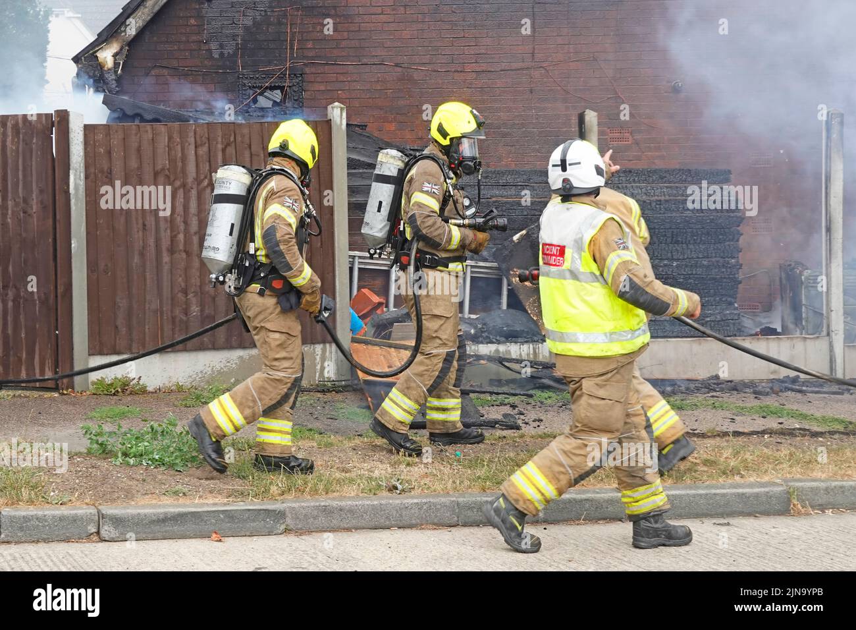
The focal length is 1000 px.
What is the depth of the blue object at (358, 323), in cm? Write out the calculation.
Edges: (352, 308), (353, 335)
True size: about 24.9 cm
Apparent size = sqrt((353 - 352)^2 + (335 - 308)^2) = 27 px
Distance from the camera = focal length * true size / apparent size = 1000 * 24.9 / 27 = 922.2 cm
